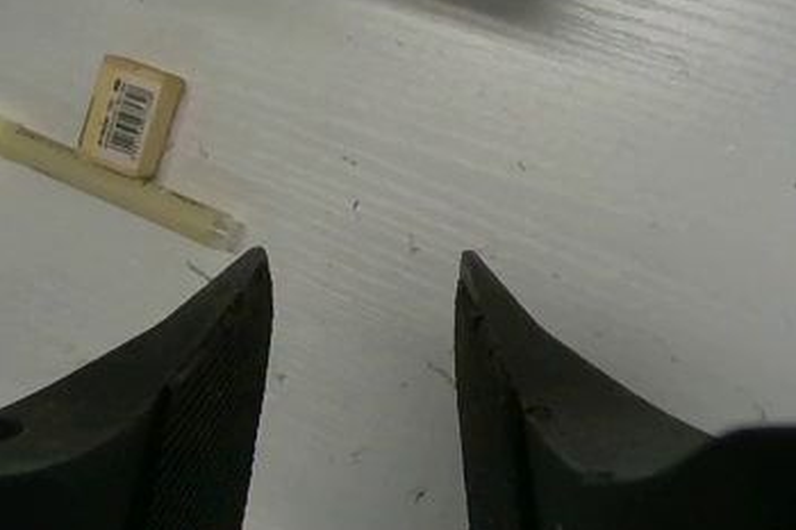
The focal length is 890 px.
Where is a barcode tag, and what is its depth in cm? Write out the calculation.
Location: (133, 96)
Edge pixels: (114, 163), (138, 80)
Size in the image = √((138 − 114)² + (163 − 80)²) = 86 px
True size ≈ 2.6 cm
Distance from the camera = focal length × true size ÷ size in the image = 890 × 2.6 ÷ 86 = 26.9 cm
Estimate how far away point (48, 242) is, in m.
0.286
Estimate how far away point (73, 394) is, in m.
0.087
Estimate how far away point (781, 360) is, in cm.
24.7
